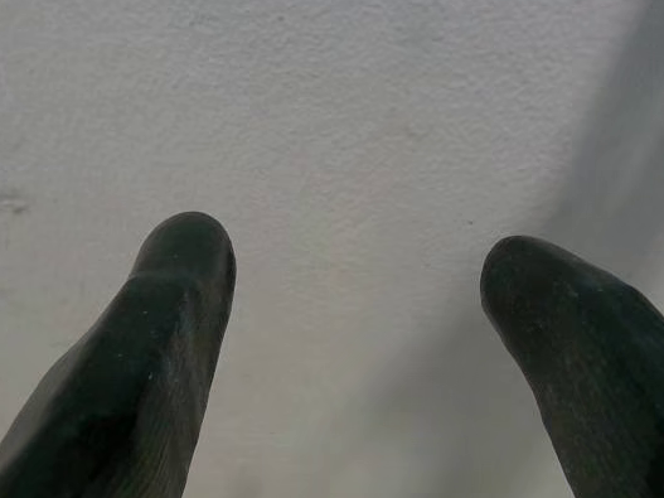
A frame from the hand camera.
1. Quick one: the point at column 112, row 174 nearer the lens than the point at column 557, row 56? True or false?
false
2. Tell me the distance from the viewpoint to the point at column 523, row 127. Use cm. Round it.
approximately 21 cm
3. If I'm looking through this camera, how far away is the point at column 27, row 214? Use cm. Round it.
approximately 24 cm
